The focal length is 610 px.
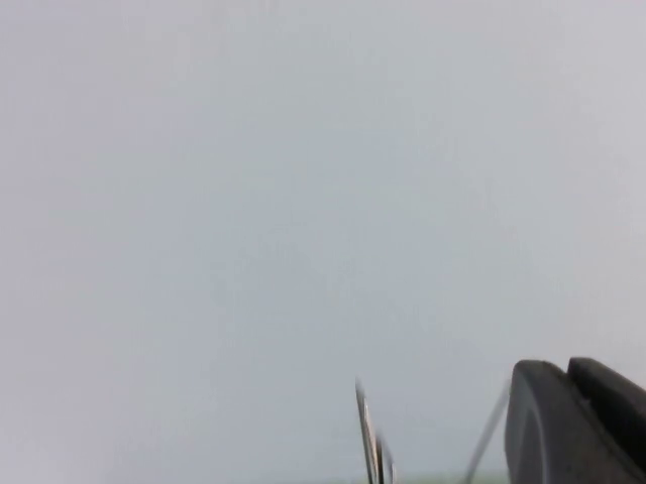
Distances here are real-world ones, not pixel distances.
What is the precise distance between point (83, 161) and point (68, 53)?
8.7 cm

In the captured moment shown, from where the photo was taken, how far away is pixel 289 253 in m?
0.564

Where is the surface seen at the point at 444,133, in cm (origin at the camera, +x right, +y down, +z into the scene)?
(11.0, -10.3, 53.9)

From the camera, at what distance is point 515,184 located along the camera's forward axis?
56.1 cm

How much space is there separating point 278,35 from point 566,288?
1.169 feet

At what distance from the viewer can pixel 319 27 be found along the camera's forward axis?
0.502 m

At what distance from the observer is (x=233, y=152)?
1.733 ft

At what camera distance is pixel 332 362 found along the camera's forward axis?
1.956ft

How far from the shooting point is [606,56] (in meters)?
0.529

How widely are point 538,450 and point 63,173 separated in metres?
0.504

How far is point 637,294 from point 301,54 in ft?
1.291

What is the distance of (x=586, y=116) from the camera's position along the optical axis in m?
0.545

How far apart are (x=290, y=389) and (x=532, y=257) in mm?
266

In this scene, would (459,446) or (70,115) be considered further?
(459,446)

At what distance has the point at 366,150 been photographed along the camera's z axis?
1.765 ft

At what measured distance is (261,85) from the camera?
513 mm

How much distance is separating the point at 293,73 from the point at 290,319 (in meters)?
0.226

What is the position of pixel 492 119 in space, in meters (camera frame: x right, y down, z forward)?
(0.152, -0.115, 0.538)

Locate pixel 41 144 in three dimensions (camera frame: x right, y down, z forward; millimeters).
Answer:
(-232, -88, 514)
